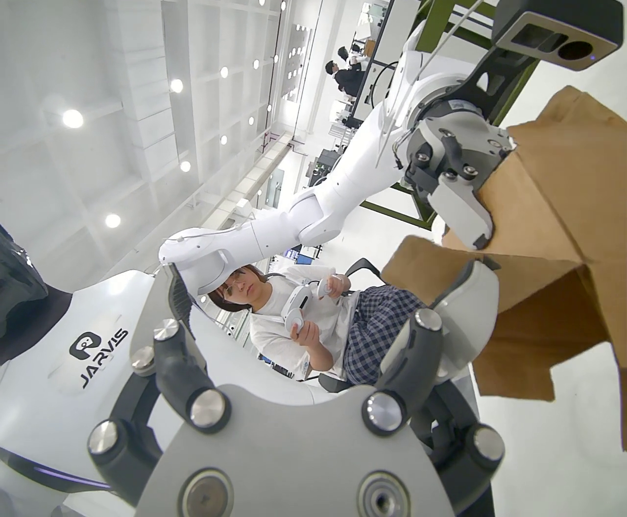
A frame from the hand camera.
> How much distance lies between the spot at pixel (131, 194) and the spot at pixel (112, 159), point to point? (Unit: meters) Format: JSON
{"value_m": 0.62}
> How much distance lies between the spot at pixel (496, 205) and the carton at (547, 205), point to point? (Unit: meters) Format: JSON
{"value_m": 0.03}
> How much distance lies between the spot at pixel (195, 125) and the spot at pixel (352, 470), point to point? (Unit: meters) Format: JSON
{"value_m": 5.59}
